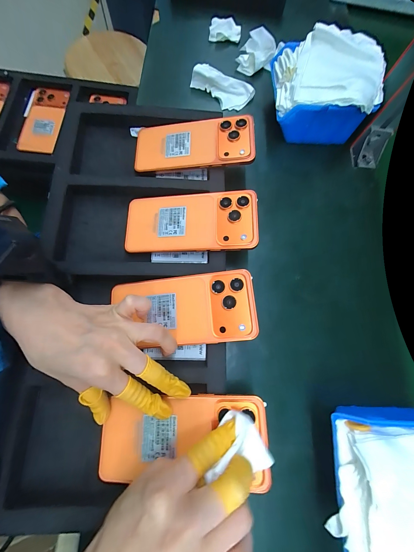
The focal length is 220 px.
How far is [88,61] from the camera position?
837 mm

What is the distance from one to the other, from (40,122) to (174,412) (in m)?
0.570

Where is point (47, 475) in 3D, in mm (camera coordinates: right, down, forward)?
(-156, 195, 217)

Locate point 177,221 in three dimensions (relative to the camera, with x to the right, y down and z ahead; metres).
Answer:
(-0.037, -0.068, 0.277)

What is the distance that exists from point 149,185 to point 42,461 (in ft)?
1.061

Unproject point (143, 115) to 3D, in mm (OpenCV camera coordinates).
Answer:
(-90, -228, 314)

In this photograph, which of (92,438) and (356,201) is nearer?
(92,438)

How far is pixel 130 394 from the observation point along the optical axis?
195 millimetres

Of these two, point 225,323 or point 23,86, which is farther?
point 23,86

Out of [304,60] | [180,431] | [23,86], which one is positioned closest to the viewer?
[180,431]

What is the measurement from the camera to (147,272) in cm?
26.1

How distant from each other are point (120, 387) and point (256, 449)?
0.131 metres

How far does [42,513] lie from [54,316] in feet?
0.584

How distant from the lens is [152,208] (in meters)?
0.288

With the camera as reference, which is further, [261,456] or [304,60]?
[304,60]

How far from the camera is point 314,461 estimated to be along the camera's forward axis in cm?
24.1

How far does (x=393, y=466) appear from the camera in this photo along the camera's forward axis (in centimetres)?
19.3

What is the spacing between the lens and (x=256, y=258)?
30.2 centimetres

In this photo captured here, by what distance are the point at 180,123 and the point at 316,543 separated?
51.9 cm

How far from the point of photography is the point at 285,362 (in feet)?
0.894

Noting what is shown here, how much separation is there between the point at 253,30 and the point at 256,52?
0.029 m

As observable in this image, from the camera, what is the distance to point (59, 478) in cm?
21.9

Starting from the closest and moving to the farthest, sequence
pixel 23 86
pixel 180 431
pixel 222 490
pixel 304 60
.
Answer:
pixel 222 490
pixel 180 431
pixel 304 60
pixel 23 86
